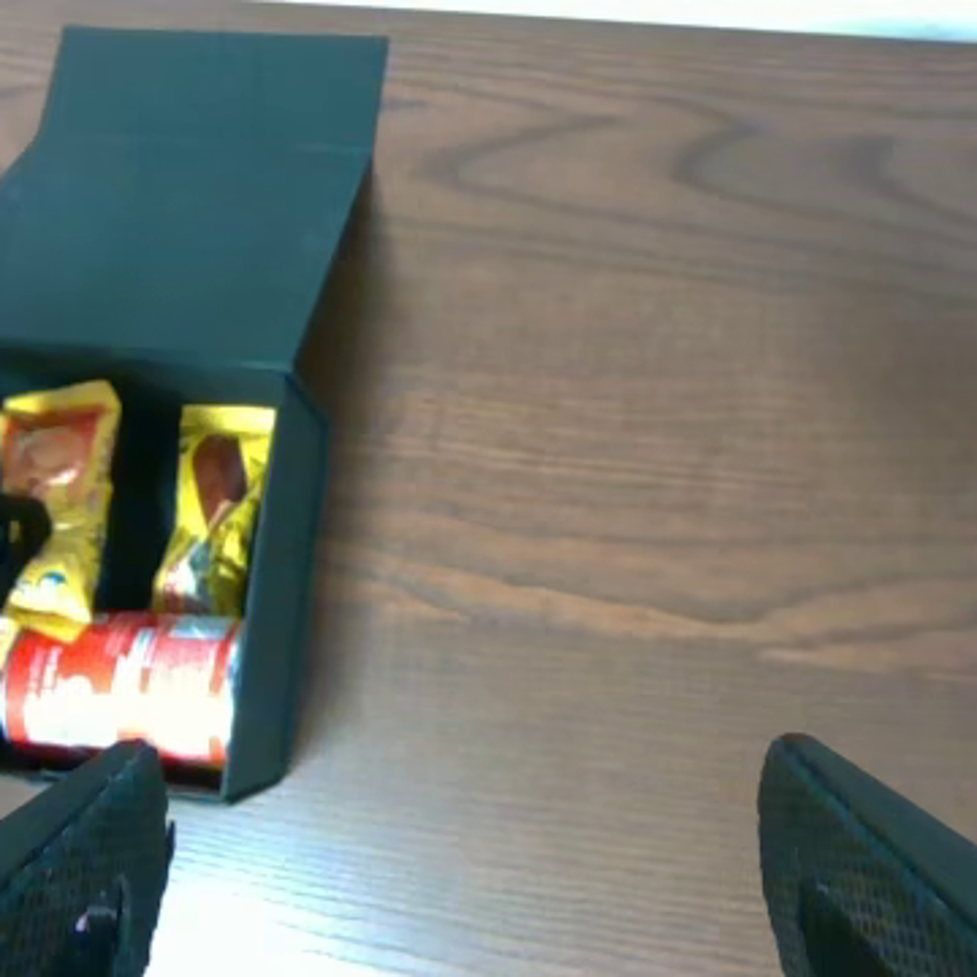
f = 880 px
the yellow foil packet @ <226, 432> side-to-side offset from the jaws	left 11.3cm
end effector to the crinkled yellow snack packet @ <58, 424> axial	30.1cm
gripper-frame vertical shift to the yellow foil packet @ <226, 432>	down 8.6cm
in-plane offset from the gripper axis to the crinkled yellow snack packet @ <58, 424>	left 18.0cm, then down 7.0cm
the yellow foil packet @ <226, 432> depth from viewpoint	43.5cm
